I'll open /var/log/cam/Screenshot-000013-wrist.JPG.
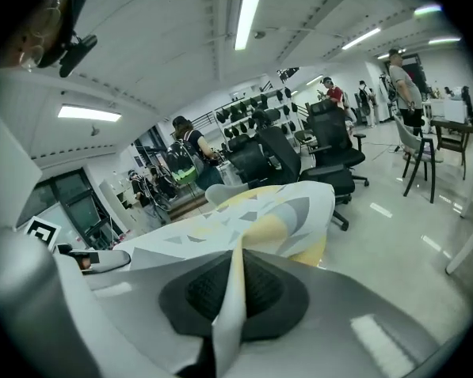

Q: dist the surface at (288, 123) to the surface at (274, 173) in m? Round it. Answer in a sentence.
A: The distance from the surface at (288, 123) to the surface at (274, 173) is 1.9 m.
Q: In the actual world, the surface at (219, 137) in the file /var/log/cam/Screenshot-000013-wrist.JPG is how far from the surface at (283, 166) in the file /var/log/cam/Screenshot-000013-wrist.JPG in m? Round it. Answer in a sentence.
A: The surface at (219, 137) in the file /var/log/cam/Screenshot-000013-wrist.JPG and the surface at (283, 166) in the file /var/log/cam/Screenshot-000013-wrist.JPG are 8.3 m apart.
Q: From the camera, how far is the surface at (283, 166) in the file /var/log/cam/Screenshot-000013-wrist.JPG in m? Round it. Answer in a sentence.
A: By my estimate, the surface at (283, 166) in the file /var/log/cam/Screenshot-000013-wrist.JPG is 0.9 m from the camera.
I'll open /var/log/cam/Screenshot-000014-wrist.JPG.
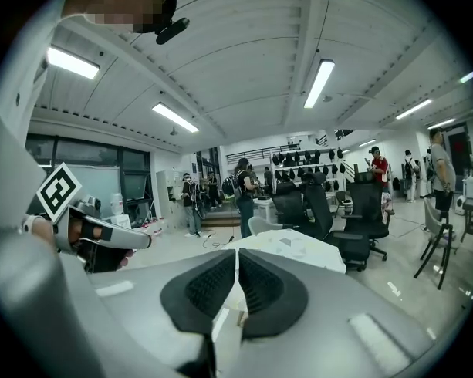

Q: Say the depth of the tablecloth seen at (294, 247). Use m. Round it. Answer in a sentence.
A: By my estimate, the tablecloth seen at (294, 247) is 0.6 m from the camera.
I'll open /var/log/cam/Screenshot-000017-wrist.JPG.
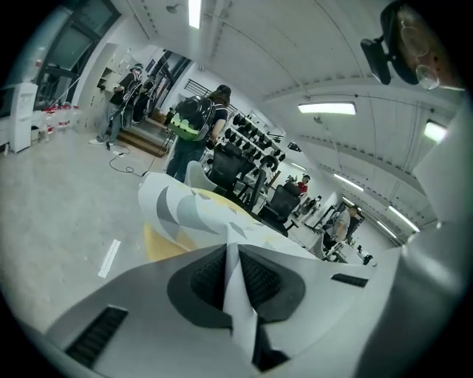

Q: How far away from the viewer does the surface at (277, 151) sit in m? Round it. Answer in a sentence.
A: The surface at (277, 151) appears at a camera distance of 3.1 m.
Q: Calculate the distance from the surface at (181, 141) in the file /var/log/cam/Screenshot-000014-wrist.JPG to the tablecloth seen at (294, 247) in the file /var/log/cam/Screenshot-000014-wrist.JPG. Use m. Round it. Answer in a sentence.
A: The actual distance between the surface at (181, 141) in the file /var/log/cam/Screenshot-000014-wrist.JPG and the tablecloth seen at (294, 247) in the file /var/log/cam/Screenshot-000014-wrist.JPG is close to 4.2 m.
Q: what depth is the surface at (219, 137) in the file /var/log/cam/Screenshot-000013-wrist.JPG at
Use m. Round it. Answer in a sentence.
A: The camera is separated from the surface at (219, 137) in the file /var/log/cam/Screenshot-000013-wrist.JPG by 8.3 m.
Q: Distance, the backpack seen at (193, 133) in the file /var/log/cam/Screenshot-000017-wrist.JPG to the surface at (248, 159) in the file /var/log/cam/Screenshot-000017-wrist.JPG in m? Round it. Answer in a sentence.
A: The straight-line distance between the backpack seen at (193, 133) in the file /var/log/cam/Screenshot-000017-wrist.JPG and the surface at (248, 159) in the file /var/log/cam/Screenshot-000017-wrist.JPG is 1.8 m.
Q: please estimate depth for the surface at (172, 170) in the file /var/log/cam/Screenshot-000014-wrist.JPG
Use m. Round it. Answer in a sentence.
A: The camera's distance to the surface at (172, 170) in the file /var/log/cam/Screenshot-000014-wrist.JPG comes out to 3.3 m.
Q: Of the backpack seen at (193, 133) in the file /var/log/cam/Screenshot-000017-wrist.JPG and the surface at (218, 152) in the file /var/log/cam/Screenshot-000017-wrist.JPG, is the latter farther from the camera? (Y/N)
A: Y
